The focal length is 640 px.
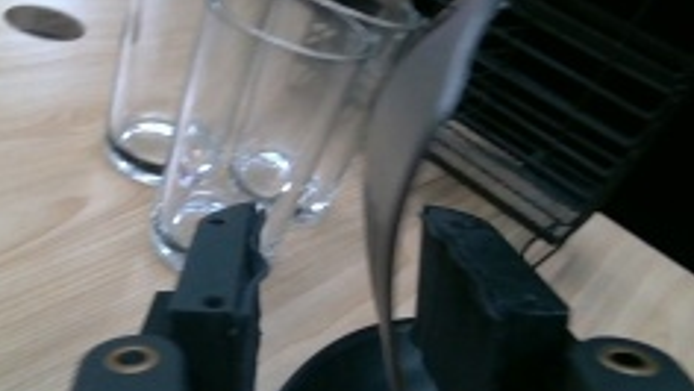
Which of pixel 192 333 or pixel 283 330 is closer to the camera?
pixel 192 333

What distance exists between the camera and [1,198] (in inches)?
9.98

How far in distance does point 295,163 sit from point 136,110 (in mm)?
93

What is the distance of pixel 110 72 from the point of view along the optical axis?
37.5cm

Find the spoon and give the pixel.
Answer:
(404, 151)

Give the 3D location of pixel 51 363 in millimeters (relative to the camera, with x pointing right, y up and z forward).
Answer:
(-99, -56, 202)

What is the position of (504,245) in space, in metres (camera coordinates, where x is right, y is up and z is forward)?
(0.022, -0.007, 0.095)

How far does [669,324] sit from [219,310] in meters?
0.38

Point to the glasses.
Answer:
[251, 92]

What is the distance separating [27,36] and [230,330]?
1.191 ft

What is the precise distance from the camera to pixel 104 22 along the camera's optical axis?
429 millimetres

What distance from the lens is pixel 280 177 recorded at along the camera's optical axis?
0.24m

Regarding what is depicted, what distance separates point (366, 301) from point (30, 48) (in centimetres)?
24.6

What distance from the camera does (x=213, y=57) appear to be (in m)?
0.22

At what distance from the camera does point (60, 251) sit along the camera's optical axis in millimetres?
244

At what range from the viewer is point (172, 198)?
9.97 inches

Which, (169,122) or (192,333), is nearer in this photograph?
(192,333)

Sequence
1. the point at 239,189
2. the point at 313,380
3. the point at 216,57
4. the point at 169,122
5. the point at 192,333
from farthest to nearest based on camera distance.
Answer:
the point at 169,122 → the point at 239,189 → the point at 216,57 → the point at 313,380 → the point at 192,333

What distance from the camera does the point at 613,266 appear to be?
1.390 ft
